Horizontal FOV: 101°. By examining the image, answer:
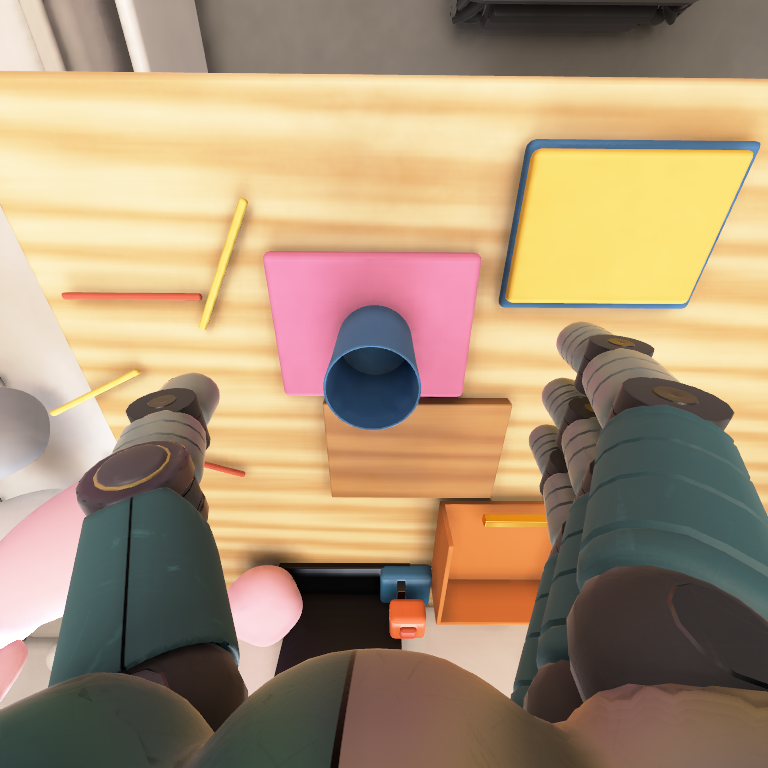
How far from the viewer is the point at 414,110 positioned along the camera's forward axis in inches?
11.62

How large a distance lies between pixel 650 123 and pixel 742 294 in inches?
9.38

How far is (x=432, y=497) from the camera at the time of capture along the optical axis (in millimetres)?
507

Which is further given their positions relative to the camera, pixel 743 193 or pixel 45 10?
pixel 45 10

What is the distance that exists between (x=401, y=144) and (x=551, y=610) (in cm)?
37.2

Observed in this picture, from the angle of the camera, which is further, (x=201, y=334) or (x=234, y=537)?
(x=234, y=537)

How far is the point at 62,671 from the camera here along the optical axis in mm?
67

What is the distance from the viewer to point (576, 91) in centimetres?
28.9

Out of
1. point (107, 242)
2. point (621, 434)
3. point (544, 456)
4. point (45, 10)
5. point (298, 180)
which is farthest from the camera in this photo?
point (45, 10)

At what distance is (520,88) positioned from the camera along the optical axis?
0.29m

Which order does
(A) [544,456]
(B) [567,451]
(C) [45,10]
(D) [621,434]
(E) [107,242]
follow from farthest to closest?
1. (C) [45,10]
2. (E) [107,242]
3. (A) [544,456]
4. (B) [567,451]
5. (D) [621,434]

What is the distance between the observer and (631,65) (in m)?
0.81

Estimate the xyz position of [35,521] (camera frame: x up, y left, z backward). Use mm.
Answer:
(-227, 575, -515)

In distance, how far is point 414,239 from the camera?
1.138 ft

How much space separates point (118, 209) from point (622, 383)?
1.535 feet

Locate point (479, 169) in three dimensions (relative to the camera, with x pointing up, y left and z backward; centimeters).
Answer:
(21.8, -9.7, -31.7)

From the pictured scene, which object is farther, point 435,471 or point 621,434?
point 435,471

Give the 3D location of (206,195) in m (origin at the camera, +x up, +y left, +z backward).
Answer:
(0.198, 0.186, -0.327)

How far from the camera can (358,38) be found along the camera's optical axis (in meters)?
0.79

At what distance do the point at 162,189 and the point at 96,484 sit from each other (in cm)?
34.7

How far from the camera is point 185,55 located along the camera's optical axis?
66.2 centimetres

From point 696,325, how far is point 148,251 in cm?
66.5

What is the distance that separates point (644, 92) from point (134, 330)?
0.60 meters
